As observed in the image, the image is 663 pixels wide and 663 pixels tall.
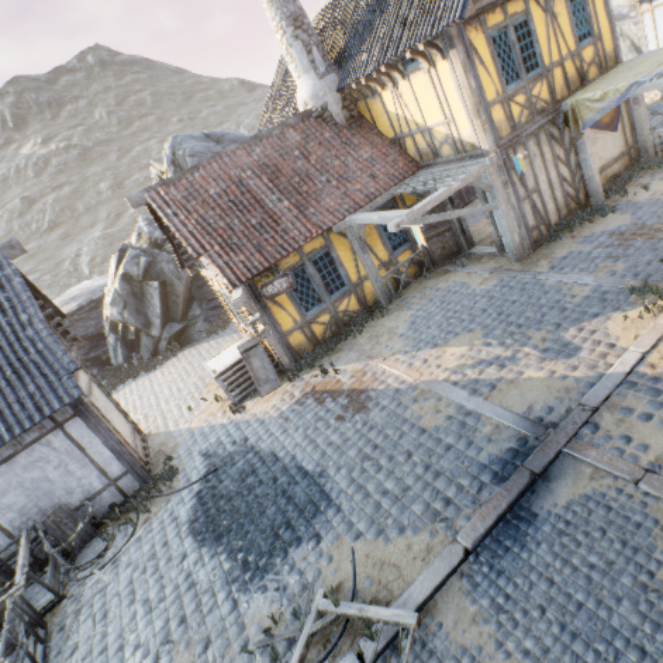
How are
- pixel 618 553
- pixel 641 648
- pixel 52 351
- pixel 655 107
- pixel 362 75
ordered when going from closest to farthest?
pixel 641 648 < pixel 618 553 < pixel 52 351 < pixel 362 75 < pixel 655 107

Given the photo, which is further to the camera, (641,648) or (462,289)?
(462,289)

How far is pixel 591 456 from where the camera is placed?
20.0 ft

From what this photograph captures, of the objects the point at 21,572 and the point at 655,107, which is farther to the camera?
the point at 655,107

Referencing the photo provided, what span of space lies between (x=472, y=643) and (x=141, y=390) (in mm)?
14907

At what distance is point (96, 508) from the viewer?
35.3 ft

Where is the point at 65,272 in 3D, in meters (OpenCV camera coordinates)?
(-27.43, -6.29, 48.35)

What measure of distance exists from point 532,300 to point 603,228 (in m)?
3.29

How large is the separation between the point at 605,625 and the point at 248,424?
27.4 ft

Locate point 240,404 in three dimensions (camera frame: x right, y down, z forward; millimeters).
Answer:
(-2433, 1939, 12500)

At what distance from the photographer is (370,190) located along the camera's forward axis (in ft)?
40.6

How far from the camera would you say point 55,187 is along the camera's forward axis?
234 ft

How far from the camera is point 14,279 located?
10.1 m

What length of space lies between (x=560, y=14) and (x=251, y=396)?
12738 millimetres

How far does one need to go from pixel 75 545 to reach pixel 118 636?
3208 mm

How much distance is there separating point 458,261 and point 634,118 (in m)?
6.58

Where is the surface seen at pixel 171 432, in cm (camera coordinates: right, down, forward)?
(-443, 278, 1308)

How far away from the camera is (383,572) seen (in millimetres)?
6290

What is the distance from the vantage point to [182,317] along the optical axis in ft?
64.3

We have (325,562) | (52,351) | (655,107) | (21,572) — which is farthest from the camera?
(655,107)

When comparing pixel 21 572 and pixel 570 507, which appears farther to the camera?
pixel 21 572

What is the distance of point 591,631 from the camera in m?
4.60

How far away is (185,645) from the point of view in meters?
6.96
